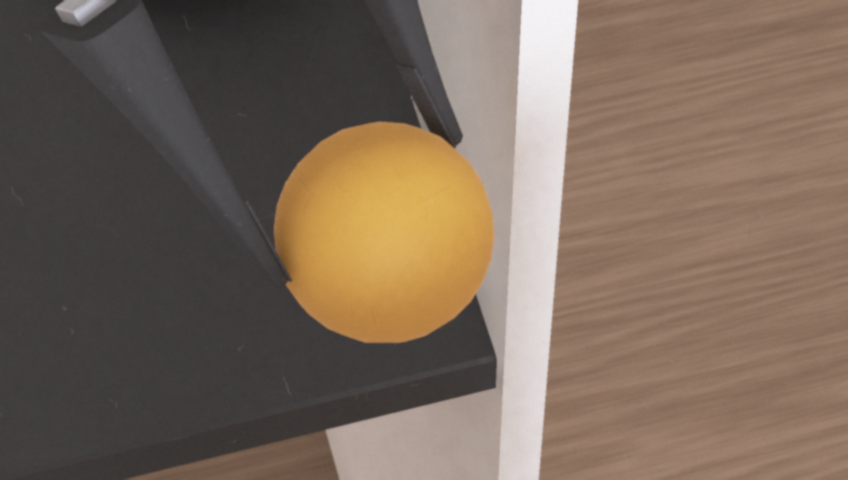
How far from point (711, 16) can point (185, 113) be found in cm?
157.9

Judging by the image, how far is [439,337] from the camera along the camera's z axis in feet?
3.548

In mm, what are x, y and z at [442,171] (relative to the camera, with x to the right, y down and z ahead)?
(6, -23, 833)

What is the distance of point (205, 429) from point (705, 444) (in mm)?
1089

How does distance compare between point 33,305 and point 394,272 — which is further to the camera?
point 33,305

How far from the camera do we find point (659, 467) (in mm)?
2081

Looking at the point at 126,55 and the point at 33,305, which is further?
the point at 33,305

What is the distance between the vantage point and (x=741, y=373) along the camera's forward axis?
83.77 inches

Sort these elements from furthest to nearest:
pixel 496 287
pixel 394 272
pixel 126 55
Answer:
pixel 496 287 → pixel 394 272 → pixel 126 55

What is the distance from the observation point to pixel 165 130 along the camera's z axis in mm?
794

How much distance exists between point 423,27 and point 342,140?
48mm

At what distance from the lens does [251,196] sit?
112.0 cm

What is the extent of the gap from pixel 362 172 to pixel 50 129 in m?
0.350

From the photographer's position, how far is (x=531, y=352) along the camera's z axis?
105.8 centimetres

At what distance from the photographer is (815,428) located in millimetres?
2100

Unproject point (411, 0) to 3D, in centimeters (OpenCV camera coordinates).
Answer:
(-0.4, -8.2, 84.0)

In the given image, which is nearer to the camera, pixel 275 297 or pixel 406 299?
pixel 406 299

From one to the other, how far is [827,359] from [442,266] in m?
1.352

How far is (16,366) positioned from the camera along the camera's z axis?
1.075 meters

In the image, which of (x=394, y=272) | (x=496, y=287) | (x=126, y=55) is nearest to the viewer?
(x=126, y=55)

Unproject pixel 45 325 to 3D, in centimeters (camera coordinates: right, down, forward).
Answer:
(-16.7, 3.8, 108.5)

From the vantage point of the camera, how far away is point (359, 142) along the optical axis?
83.6 cm

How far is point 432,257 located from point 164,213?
1.026 feet
